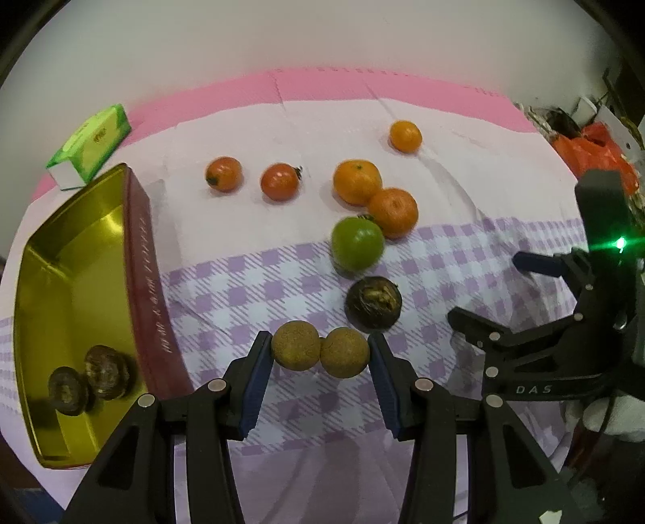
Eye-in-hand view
For the green tomato, the width is 3.4 cm.
The camera sees the cloth at (245, 264) at a depth of 17.3 cm.
In camera coordinates, the green tomato has a depth of 15.0 cm.
